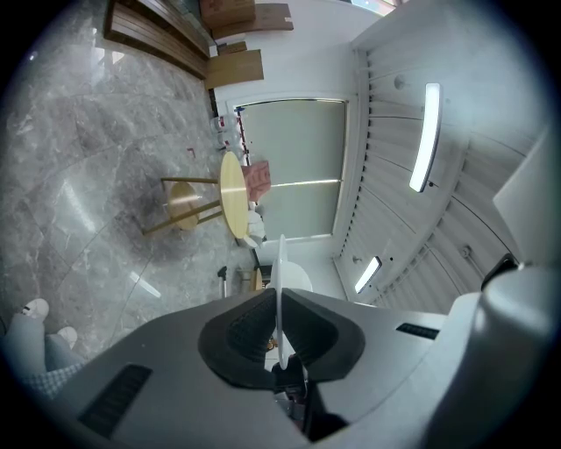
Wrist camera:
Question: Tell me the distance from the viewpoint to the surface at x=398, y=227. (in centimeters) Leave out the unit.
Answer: 210

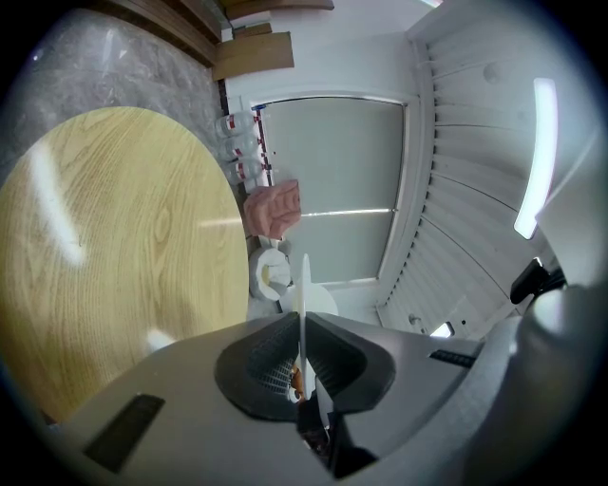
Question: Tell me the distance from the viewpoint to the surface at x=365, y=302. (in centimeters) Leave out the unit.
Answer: 330

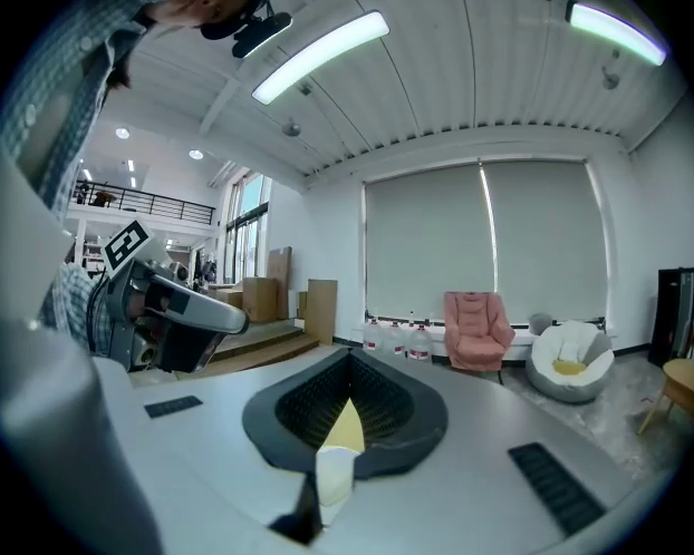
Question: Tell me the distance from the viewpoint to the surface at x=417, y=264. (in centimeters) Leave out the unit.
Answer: 203

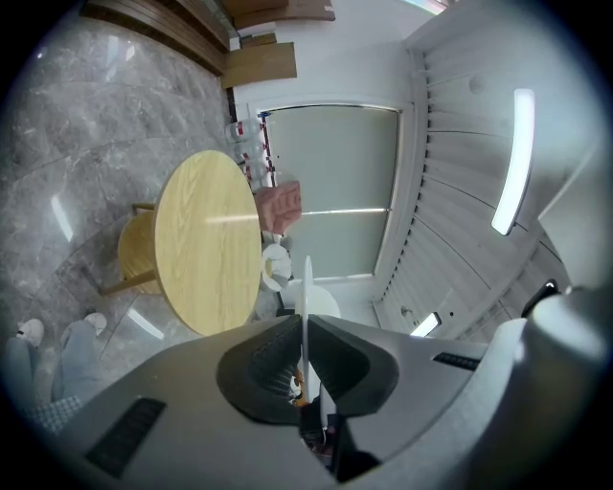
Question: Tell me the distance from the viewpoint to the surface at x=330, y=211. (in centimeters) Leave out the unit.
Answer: 225

